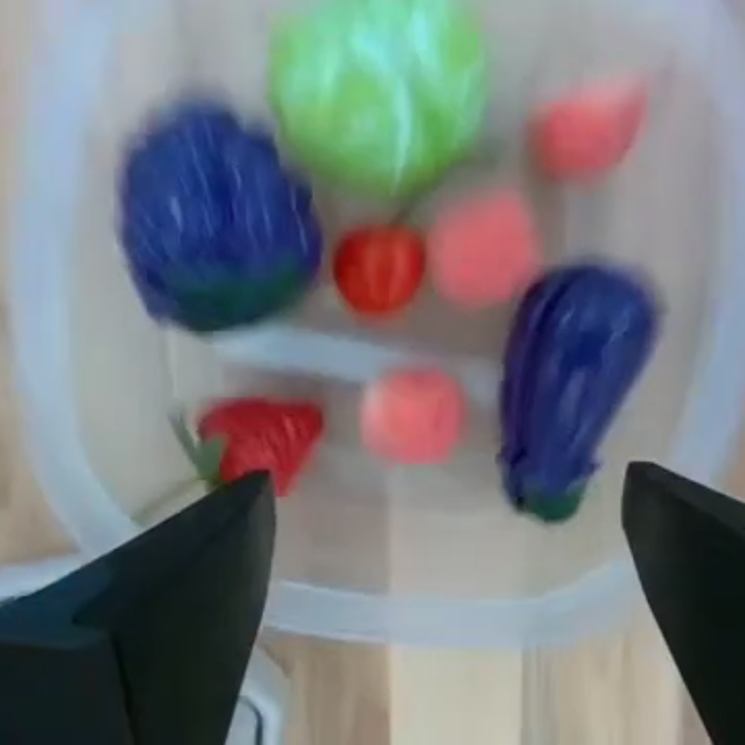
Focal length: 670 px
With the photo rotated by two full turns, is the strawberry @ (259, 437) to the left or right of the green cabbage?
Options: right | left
left
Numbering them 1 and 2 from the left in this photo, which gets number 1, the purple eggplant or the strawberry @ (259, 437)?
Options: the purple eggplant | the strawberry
the strawberry
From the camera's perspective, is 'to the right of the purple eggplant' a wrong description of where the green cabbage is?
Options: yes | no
yes
